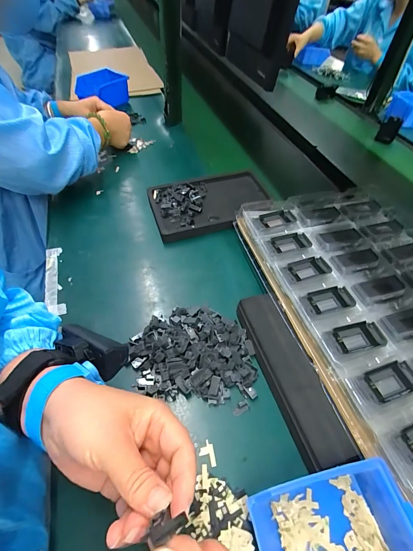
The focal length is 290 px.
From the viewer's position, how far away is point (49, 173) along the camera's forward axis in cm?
51.0

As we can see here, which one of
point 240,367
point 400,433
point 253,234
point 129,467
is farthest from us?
point 253,234

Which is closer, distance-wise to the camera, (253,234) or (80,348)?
(80,348)

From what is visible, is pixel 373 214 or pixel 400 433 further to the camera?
pixel 373 214

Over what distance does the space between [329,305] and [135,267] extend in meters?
0.313

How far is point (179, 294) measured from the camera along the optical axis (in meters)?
0.464

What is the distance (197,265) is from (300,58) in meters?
1.419

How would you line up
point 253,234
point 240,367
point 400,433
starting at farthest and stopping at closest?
point 253,234, point 240,367, point 400,433

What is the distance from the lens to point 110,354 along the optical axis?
26.2 centimetres

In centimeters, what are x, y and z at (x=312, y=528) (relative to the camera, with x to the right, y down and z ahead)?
(10.5, 25.1, 28.5)

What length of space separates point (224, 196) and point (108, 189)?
0.821 feet

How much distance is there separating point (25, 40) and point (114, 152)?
1.082m

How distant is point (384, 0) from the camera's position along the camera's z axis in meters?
1.288

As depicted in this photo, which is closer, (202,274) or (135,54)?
(202,274)

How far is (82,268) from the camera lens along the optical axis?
1.594 ft

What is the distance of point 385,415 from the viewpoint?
30.5 centimetres

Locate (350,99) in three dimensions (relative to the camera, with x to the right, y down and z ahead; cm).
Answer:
(53.6, -65.3, 106.4)

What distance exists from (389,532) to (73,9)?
6.939ft

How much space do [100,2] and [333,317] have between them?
1919 mm

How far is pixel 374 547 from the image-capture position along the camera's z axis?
273 mm

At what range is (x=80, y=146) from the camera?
539 millimetres

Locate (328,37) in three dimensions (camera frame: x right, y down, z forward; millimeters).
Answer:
(599, -1167, 1407)

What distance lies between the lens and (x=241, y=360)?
1.258 ft
